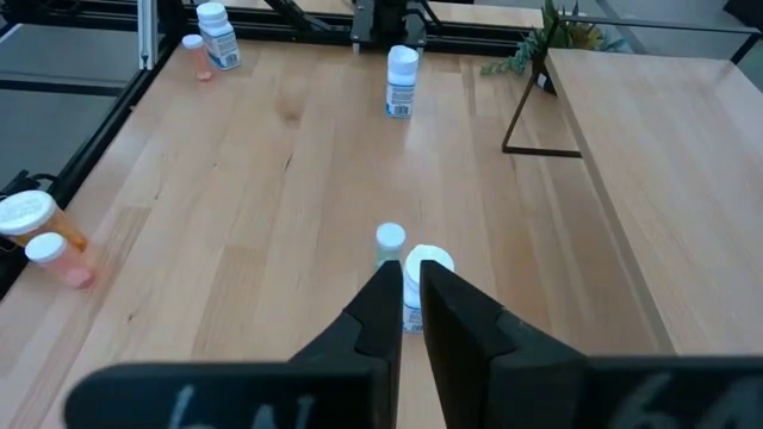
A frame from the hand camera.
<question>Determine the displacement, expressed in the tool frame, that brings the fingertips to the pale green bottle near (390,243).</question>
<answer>Left by 0.1in, down by 3.7in, forward by 8.6in.</answer>
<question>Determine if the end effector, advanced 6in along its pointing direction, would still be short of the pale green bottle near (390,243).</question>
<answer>Yes.</answer>
